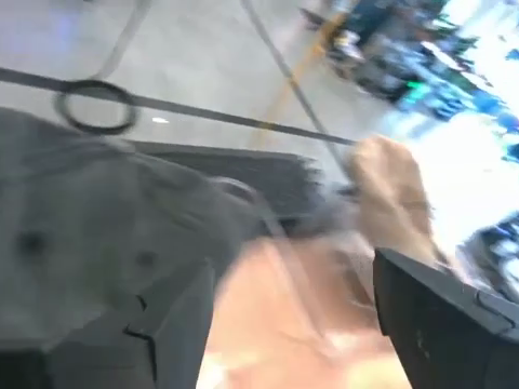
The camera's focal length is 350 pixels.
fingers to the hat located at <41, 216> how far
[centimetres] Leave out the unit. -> 22
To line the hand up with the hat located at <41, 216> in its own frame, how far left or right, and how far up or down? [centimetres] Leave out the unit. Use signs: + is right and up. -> [-17, -4]
